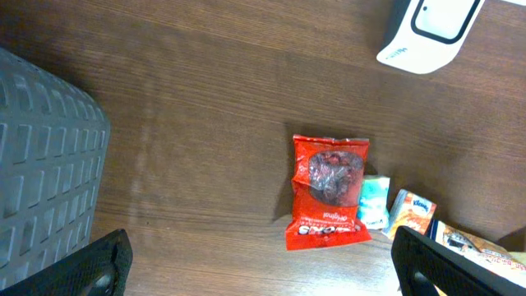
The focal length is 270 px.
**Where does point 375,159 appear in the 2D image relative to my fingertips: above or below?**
above

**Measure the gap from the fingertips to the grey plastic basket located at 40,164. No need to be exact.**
~20 centimeters

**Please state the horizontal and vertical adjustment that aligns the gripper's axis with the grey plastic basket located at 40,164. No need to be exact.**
left: 17 centimeters, down: 3 centimeters

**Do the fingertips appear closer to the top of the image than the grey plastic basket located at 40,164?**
no

